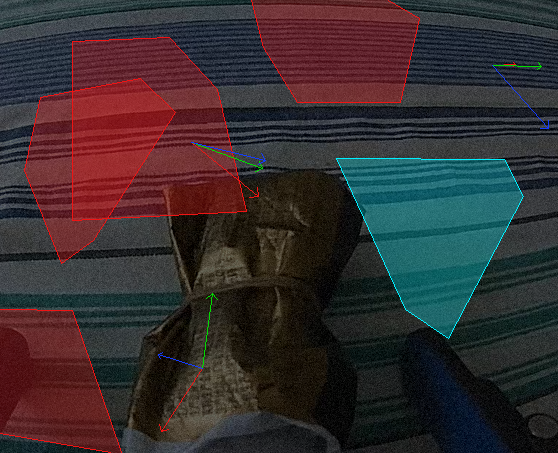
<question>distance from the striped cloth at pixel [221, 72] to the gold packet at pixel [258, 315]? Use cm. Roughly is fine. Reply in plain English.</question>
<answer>About 12 cm.</answer>
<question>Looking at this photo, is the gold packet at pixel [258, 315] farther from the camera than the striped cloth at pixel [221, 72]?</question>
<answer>no</answer>
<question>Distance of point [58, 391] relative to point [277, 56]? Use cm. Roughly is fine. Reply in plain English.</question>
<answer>I'd say 15 cm.</answer>
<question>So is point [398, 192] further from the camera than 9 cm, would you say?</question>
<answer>yes</answer>
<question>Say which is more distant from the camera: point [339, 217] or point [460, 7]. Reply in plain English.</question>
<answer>Point [460, 7] is the farther one.</answer>
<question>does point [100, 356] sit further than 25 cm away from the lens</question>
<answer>no</answer>
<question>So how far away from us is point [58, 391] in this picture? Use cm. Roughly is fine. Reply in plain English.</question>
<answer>10 cm.</answer>
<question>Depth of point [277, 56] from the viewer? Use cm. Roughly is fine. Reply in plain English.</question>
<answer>It's roughly 18 cm from the lens.</answer>
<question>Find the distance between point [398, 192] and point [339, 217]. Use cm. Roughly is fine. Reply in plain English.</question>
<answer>My estimate is 5 cm.</answer>
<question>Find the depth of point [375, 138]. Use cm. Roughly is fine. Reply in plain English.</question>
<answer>It's about 16 cm away.</answer>
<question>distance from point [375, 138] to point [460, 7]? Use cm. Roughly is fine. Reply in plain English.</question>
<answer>15 cm or so.</answer>
